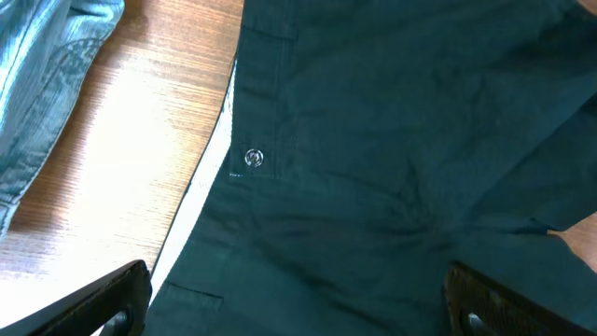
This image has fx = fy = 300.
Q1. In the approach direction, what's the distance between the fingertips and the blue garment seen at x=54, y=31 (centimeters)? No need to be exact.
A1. Approx. 15 centimeters.

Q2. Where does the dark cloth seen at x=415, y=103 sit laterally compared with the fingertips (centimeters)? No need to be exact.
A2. Close to 11 centimeters to the right.

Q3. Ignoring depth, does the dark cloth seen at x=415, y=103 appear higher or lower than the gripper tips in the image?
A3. The dark cloth seen at x=415, y=103 is higher in the image.

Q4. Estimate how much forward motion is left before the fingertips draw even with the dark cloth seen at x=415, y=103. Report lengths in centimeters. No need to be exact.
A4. 22 centimeters from the fingertips.

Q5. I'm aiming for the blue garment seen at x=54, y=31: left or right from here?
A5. It's left for the blue garment seen at x=54, y=31.

